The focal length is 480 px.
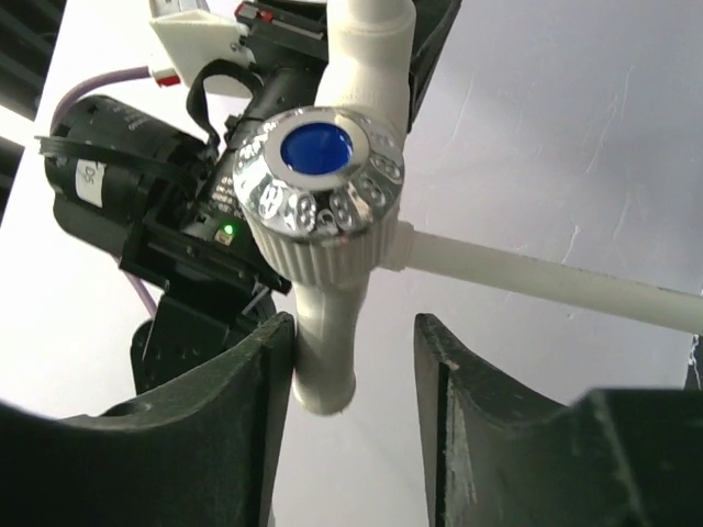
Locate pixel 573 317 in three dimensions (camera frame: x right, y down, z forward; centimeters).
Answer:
(29.4, 7.2, 61.0)

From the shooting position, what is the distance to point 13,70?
2060 mm

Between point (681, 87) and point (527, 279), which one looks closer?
point (527, 279)

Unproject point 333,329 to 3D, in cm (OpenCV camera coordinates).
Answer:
(-0.5, 1.9, 13.5)

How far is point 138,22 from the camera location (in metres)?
0.719

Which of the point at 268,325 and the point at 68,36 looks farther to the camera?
the point at 68,36

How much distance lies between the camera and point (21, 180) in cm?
71.6

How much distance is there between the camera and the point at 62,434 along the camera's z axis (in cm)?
4.3

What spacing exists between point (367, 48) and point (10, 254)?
72.9 cm

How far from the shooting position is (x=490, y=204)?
0.631 metres

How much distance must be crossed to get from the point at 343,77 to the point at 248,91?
0.123m

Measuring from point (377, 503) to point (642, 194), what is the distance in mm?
539

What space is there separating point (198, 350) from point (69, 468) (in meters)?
0.196

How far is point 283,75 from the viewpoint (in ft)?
0.807

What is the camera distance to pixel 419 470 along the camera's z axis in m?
0.612

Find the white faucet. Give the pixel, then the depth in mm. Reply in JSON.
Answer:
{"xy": [330, 192], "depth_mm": 97}

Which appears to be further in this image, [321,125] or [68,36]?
[68,36]

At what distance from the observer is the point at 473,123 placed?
64.0 centimetres
